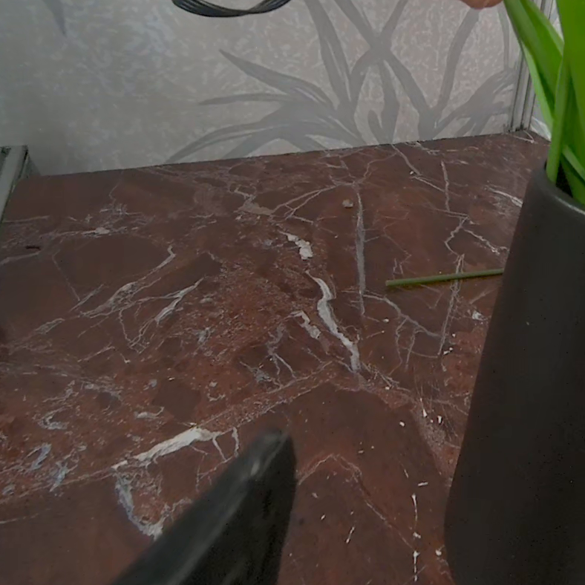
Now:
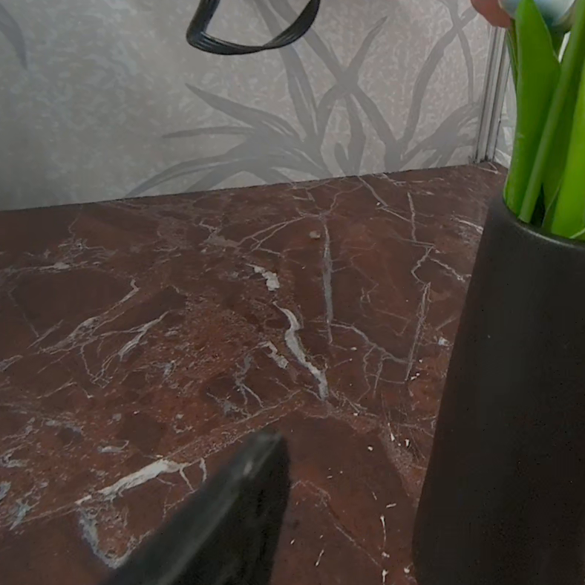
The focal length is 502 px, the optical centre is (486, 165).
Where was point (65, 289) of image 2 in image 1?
[105, 253]
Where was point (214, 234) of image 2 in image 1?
[249, 201]
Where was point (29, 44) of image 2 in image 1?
[67, 11]
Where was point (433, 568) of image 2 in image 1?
[466, 556]
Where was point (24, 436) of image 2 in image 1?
[65, 399]
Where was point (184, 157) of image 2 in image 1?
[220, 123]
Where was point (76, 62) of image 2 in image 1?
[113, 28]
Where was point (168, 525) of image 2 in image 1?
on the gripper
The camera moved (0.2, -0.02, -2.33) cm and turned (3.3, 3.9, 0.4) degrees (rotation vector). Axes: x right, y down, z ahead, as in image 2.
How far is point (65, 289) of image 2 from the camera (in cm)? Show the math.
In image 1: (105, 253)
Lens distortion: small, but non-square pixels can throw off triangulation
Depth ≈ 44.2 cm
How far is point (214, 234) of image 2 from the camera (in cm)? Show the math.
In image 1: (249, 201)
Lens distortion: small
With the camera's turn undone = (249, 201) rotated by (-3.3, -3.9, -0.4) degrees = (205, 234)
Parallax in x = 205 − 214 = -9 px, too small to triangulate
Depth ≈ 56.1 cm
